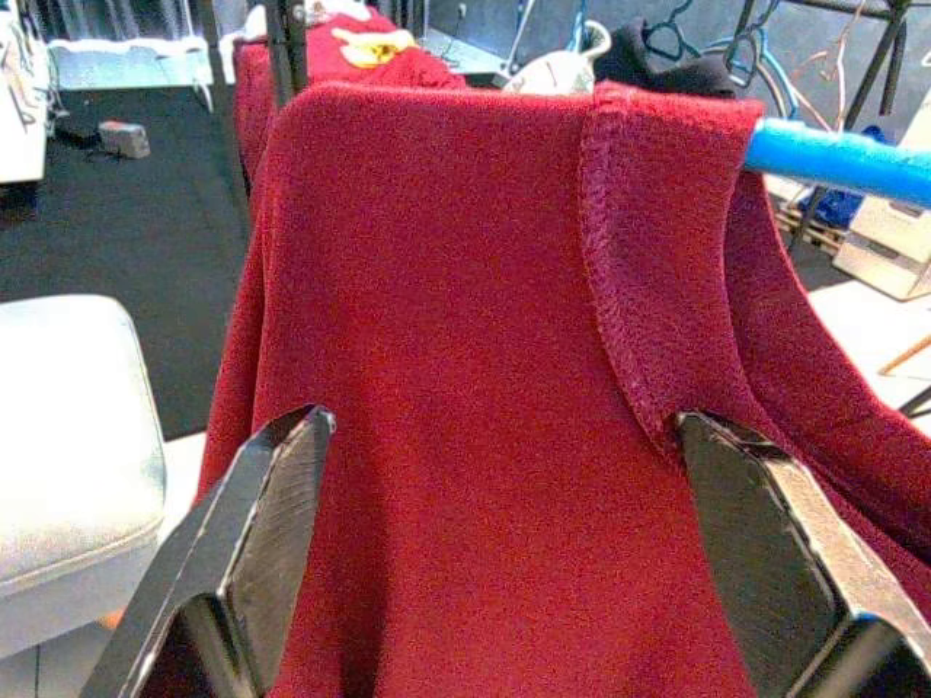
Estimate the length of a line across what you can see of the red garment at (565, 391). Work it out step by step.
True size ≈ 12.8 cm
Edges: (217, 391), (867, 391)
Size in the image = 867 - 217 = 650 px
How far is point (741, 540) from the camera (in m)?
0.083
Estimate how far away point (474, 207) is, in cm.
10.1
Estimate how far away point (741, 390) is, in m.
0.103
